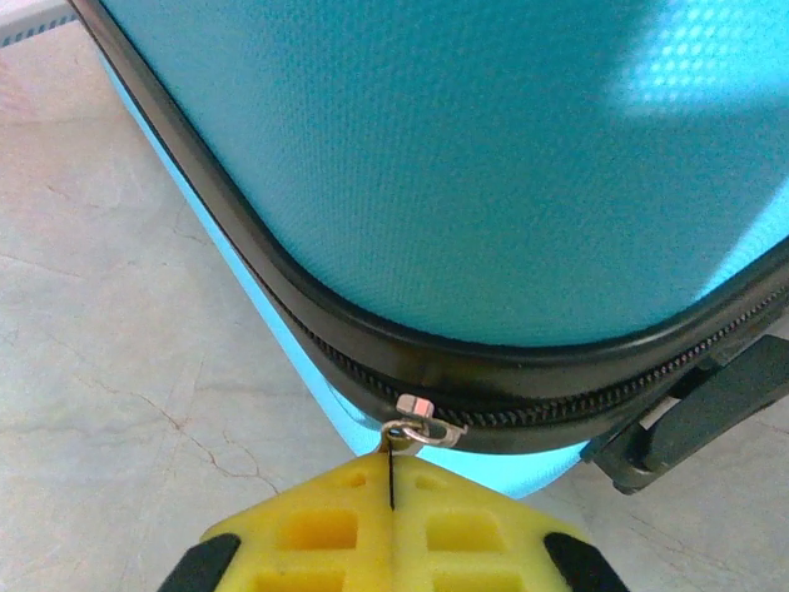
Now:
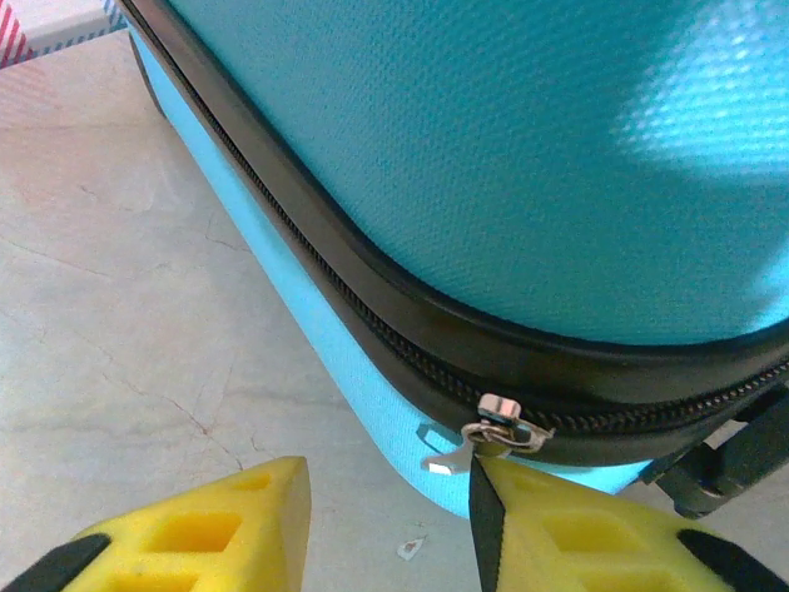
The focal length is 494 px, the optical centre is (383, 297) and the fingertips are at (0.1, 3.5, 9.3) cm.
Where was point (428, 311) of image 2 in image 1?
[344, 323]
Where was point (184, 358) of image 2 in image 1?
[156, 355]
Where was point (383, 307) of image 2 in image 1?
[308, 318]
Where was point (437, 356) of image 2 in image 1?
[358, 361]
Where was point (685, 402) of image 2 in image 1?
[585, 396]
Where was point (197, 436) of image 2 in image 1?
[169, 431]
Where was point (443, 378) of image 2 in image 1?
[366, 380]
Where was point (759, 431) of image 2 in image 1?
[685, 409]
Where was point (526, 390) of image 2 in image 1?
[439, 391]
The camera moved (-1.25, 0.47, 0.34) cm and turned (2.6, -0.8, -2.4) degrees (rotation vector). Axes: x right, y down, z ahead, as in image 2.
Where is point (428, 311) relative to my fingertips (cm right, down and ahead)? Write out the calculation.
In image 1: (344, 323)
Lens distortion: small
Without the rotation = (344, 323) rotated by (-2.6, 0.8, 2.4) degrees = (349, 344)
Disparity in x = 349 - 428 = -79 px
Pixels from centre = 349 - 383 = -34 px
Depth = (focal length * move right - pixels from centre * move ahead) / disparity = (494 * (-1.25) - (-34) * 0.34) / (-79) = (-617.5 - (-11.56)) / (-79) = -605.94 / (-79) = 7.7 cm
Right of the camera = (x - centre x) * depth / focal length = (428 - 383) * 7.7 / 494 = 0.7 cm
Down from the camera = (y - centre y) * depth / focal length = (311 - 297) * 7.7 / 494 = 0.2 cm
Offset = (right, down, depth) - fingertips = (0.7, 0.2, 7.7) - (0.1, 3.5, 9.3) = (0.6, -3.3, -1.6) cm
Would closing now pinch that exact spot? no
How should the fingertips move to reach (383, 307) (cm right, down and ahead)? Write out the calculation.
In image 1: (308, 318)
Lens distortion: small
Without the rotation = (308, 318) rotated by (-2.6, 0.8, 2.4) degrees = (314, 337)
Disparity in x = 314 - 383 = -69 px
Pixels from centre = 314 - 383 = -69 px
Depth = (focal length * move right - pixels from centre * move ahead) / disparity = (494 * (-1.25) - (-69) * 0.34) / (-69) = (-617.5 - (-23.46)) / (-69) = -594.04 / (-69) = 8.6 cm
Right of the camera = (x - centre x) * depth / focal length = (383 - 383) * 8.6 / 494 = 0.0 cm
Down from the camera = (y - centre y) * depth / focal length = (307 - 297) * 8.6 / 494 = 0.2 cm
Offset = (right, down, depth) - fingertips = (0.0, 0.2, 8.6) - (0.1, 3.5, 9.3) = (-0.1, -3.3, -0.7) cm
Would closing now pinch that exact spot? no
